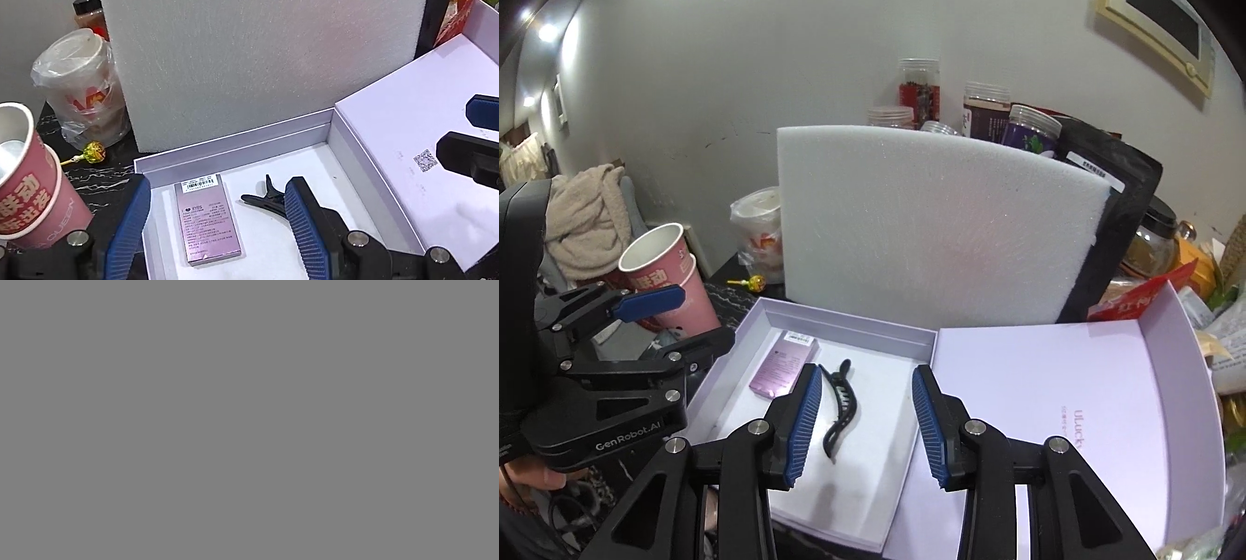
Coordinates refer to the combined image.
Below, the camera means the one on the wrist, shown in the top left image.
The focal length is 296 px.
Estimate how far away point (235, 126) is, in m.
0.335
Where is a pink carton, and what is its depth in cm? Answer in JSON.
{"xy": [211, 222], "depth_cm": 26.5}
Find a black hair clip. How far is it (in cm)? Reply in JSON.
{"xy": [264, 201], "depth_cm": 27.4}
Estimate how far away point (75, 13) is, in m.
0.446
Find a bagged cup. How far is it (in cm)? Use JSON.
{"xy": [82, 88], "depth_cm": 30.4}
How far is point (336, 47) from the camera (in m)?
0.280
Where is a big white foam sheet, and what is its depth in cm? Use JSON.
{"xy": [264, 39], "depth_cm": 27.6}
